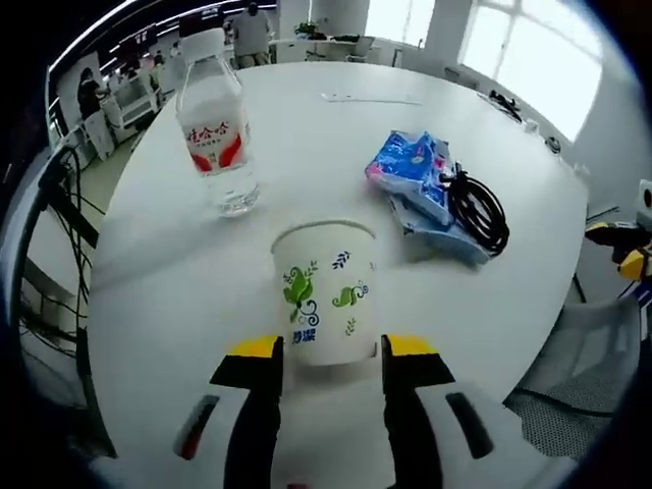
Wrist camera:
more distant of the white table near (306, 122) / the flat blue-and-white packet near (439, 232) ... white table
spatial distance the white table near (306, 122) to the white paper cup near (323, 290) (centimeters) ... 32.9
spatial distance the point at (267, 236) to the point at (230, 132) (centimeters) ... 10.3
the white paper cup near (323, 290) distance from viewpoint (centimeters) ... 9.7
